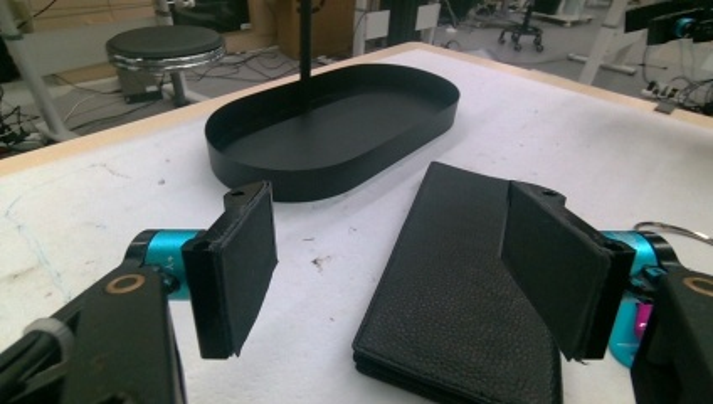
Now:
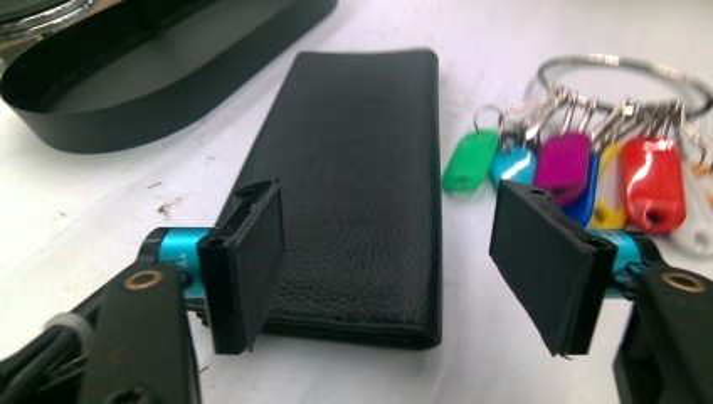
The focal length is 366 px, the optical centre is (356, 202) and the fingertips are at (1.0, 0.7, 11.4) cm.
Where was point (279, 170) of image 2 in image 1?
[425, 259]
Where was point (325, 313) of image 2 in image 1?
[470, 387]
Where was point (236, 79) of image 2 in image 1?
[375, 169]
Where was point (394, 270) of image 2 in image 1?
[527, 366]
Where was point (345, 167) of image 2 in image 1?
[479, 271]
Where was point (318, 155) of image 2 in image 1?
[457, 255]
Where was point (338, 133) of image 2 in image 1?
[471, 241]
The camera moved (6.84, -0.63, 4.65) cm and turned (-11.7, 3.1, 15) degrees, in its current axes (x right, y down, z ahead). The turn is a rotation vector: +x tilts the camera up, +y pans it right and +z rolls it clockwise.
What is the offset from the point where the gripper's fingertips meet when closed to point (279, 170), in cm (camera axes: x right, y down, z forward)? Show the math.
Same point in image 1: (425, 259)
Lens distortion: small
With the camera's turn undone = (425, 259) rotated by (11.7, -3.1, -15) degrees = (407, 168)
Disparity in x = 407 − 279 = 128 px
Pixels from centre = 407 − 356 = 51 px
Depth = (focal length × move right − pixels from centre × move ahead) / disparity = (366 × 6.84 − 51 × 4.65) / 128 = (2503.44 − 237.15) / 128 = 2266.29 / 128 = 17.7 cm
Right of the camera = (x − centre x) × depth / focal length = (279 − 356) × 17.7 / 366 = -3.7 cm
Down from the camera = (y − centre y) × depth / focal length = (170 − 202) × 17.7 / 366 = -1.5 cm
From the fingertips = (right, down, depth) − fingertips = (-3.7, -1.5, 17.7) − (1.0, 0.7, 11.4) = (-4.7, -2.2, 6.3) cm
If I closed now, would that point be between the fingertips? no
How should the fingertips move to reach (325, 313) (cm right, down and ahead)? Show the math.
Same point in image 1: (470, 387)
Lens distortion: small
With the camera's turn undone = (470, 387) rotated by (11.7, -3.1, -15) degrees = (473, 270)
Disparity in x = 473 − 325 = 148 px
Pixels from centre = 473 − 356 = 117 px
Depth = (focal length × move right − pixels from centre × move ahead) / disparity = (366 × 6.84 − 117 × 4.65) / 148 = (2503.44 − 544.05) / 148 = 1959.39 / 148 = 13.2 cm
Right of the camera = (x − centre x) × depth / focal length = (325 − 356) × 13.2 / 366 = -1.1 cm
Down from the camera = (y − centre y) × depth / focal length = (313 − 202) × 13.2 / 366 = 4.0 cm
From the fingertips = (right, down, depth) − fingertips = (-1.1, 4.0, 13.2) − (1.0, 0.7, 11.4) = (-2.1, 3.3, 1.8) cm
If I closed now, would that point be between the fingertips? no
